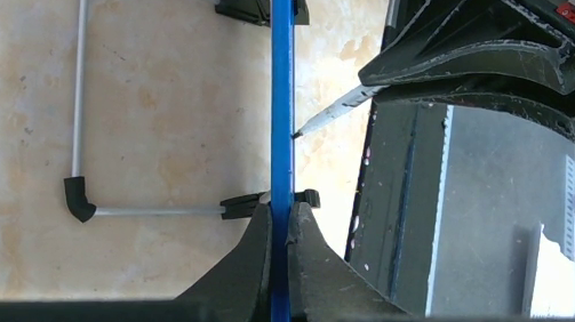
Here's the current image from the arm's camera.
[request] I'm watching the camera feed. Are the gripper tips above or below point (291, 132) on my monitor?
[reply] Below.
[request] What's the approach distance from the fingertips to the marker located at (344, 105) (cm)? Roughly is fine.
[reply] 13cm.
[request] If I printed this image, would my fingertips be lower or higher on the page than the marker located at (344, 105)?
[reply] Lower.
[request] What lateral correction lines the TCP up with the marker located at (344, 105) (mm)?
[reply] 36mm to the right.
